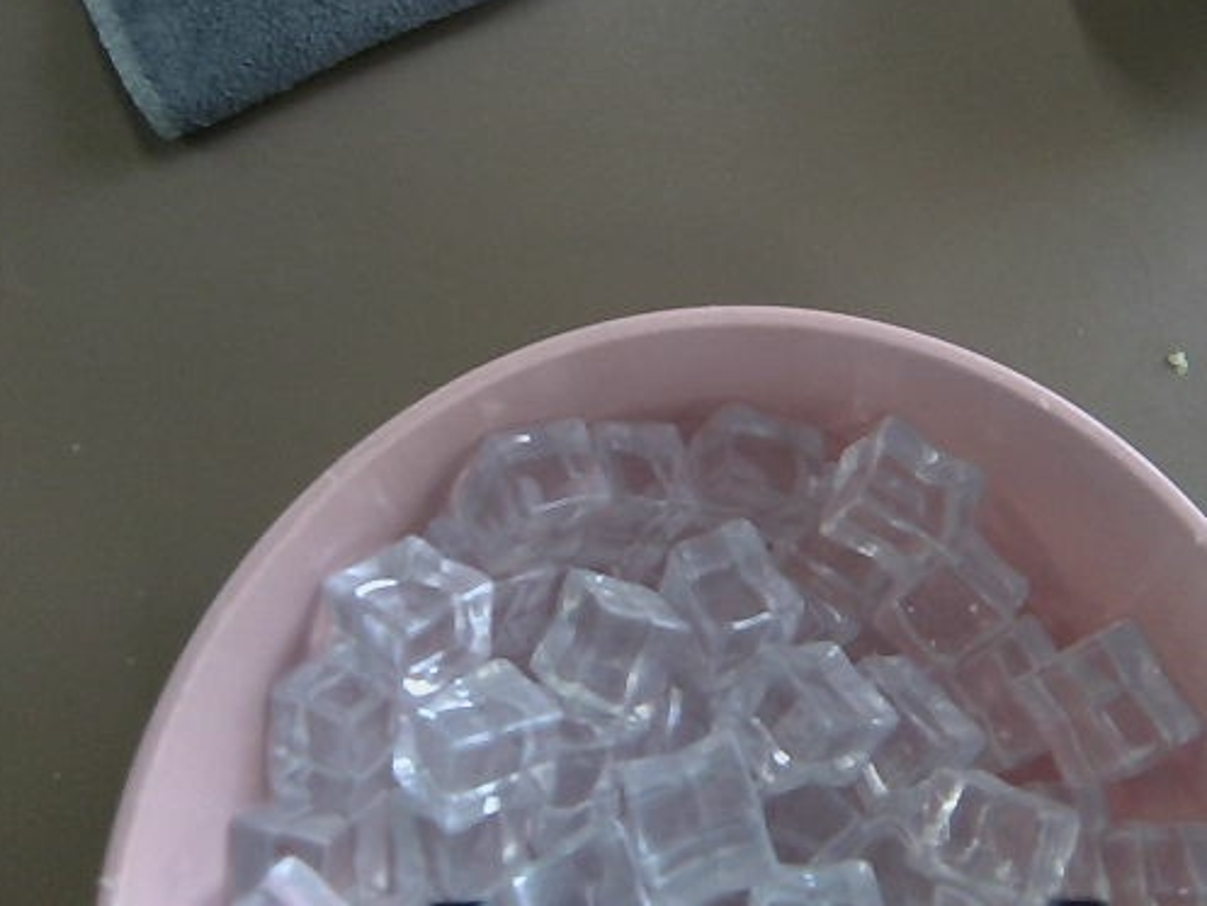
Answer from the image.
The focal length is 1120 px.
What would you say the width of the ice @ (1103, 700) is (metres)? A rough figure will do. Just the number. 0.03
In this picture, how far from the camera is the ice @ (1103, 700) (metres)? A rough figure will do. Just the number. 0.22
